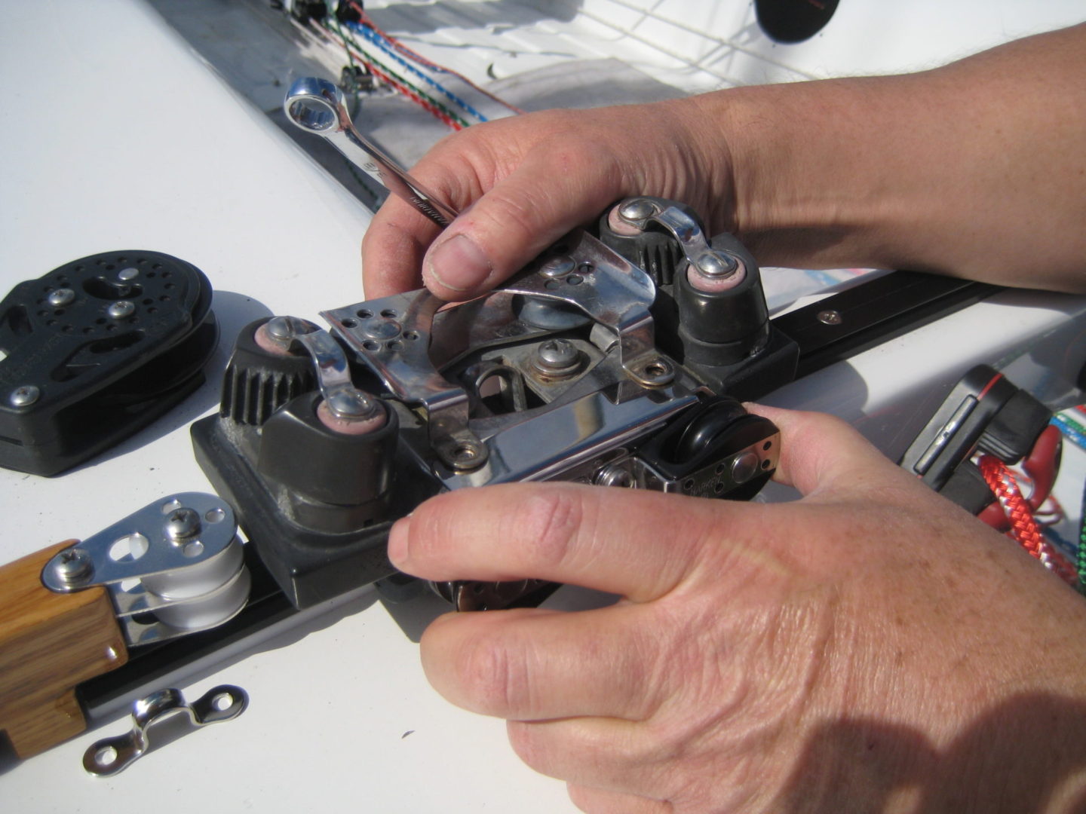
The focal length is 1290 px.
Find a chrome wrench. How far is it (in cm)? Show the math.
Position in the image: (360, 152)
Edge pixels: (291, 87), (448, 224)
Span in the image = sqrt((448 - 291)^2 + (224 - 87)^2) = 208 px
True span: about 7.0 cm
Distance from the camera = focal length * true span / span in the image = 1290 * 7.0 / 208 = 43.4 cm
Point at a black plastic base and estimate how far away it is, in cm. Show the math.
Position in the image: (291, 542)
Edge pixels: (195, 455), (385, 576)
Span in the image = sqrt((385 - 195)^2 + (576 - 455)^2) = 225 px
True span: about 6.5 cm
Distance from the camera = focal length * true span / span in the image = 1290 * 6.5 / 225 = 37.3 cm
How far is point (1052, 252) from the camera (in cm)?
53.3
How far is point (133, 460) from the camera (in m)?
0.451
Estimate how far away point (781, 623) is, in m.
0.366
